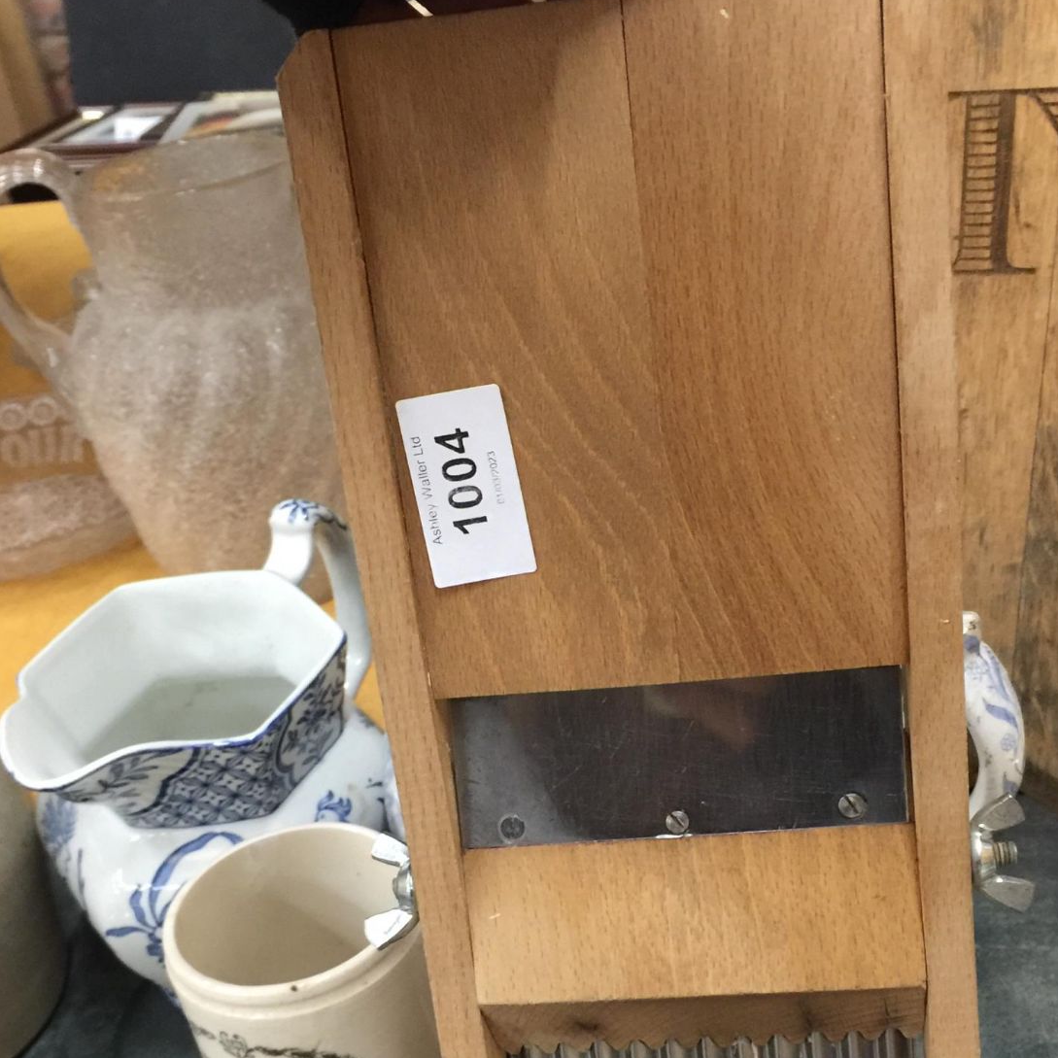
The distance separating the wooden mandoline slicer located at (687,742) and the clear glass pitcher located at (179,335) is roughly 45.6 centimeters.
